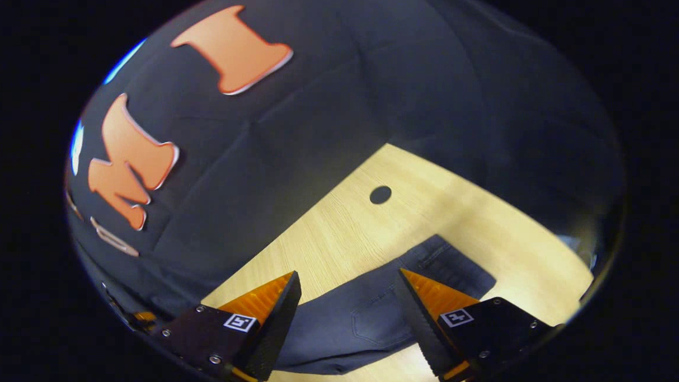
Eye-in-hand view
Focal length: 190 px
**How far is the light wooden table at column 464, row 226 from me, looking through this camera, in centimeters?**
~27.3 cm.

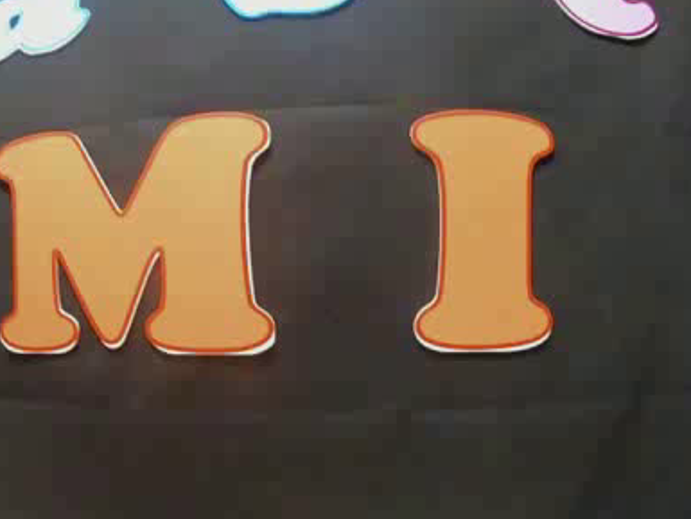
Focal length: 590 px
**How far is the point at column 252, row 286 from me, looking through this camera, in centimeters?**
~60.4 cm.

